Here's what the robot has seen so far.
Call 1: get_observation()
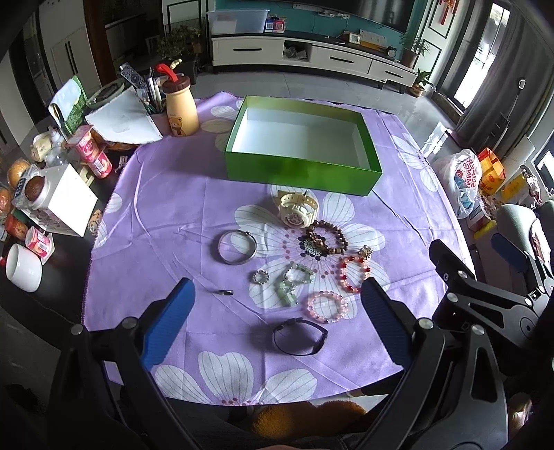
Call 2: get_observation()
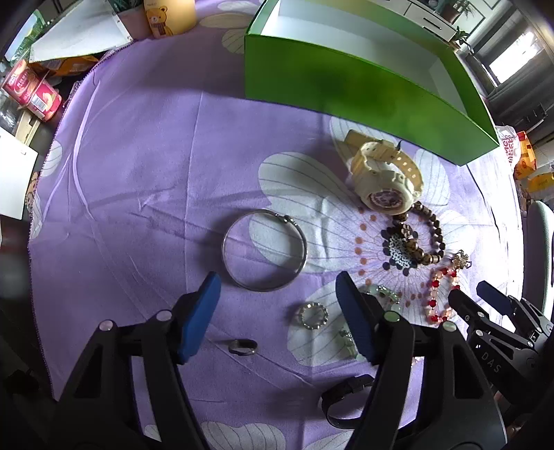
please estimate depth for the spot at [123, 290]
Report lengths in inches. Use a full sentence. Relative to the camera, the spot at [123, 290] sits at a depth of 5.1 in.
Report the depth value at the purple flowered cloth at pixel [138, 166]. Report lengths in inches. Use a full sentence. Along the camera's viewing axis, the purple flowered cloth at pixel [138, 166] is 5.9 in out.
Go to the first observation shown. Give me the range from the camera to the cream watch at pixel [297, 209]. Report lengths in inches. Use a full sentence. Looking through the camera, the cream watch at pixel [297, 209] is about 12.6 in away.
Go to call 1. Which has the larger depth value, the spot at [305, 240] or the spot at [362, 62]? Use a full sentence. Measured from the camera, the farther of the spot at [305, 240] and the spot at [362, 62] is the spot at [362, 62].
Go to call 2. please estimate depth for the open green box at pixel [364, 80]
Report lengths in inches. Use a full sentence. The distance between the lens and the open green box at pixel [364, 80] is 5.0 in.
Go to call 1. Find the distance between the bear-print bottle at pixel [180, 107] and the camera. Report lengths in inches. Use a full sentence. The distance from the camera to the bear-print bottle at pixel [180, 107] is 14.9 in.
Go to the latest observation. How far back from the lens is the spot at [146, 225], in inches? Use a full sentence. The range from the camera to the spot at [146, 225] is 5.6 in.
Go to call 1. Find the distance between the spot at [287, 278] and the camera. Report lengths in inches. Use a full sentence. The spot at [287, 278] is at a depth of 12.1 in.
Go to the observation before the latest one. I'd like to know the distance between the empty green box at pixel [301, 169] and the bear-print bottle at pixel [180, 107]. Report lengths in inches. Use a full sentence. The empty green box at pixel [301, 169] and the bear-print bottle at pixel [180, 107] are 11.6 in apart.
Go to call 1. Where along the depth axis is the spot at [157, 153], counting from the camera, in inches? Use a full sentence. From the look of it, the spot at [157, 153] is 16.1 in from the camera.
